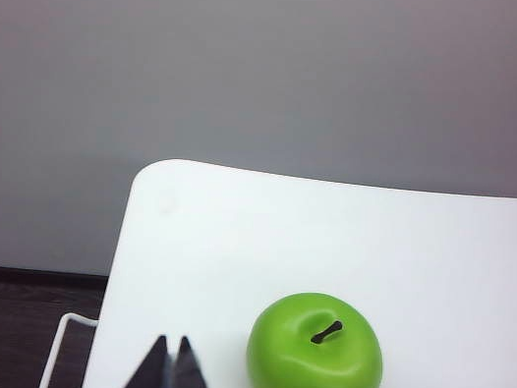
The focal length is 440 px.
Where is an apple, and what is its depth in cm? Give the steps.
Position in the image: (314, 351)
Endpoints: (247, 351), (380, 351)
Size in pixels = 380 - 247 = 133 px
True size ~ 7.7 cm
Depth = focal length * true size / size in pixels = 440 * 7.7 / 133 = 25.5 cm
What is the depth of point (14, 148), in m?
0.878
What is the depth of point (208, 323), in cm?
33.4
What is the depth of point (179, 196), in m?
0.440
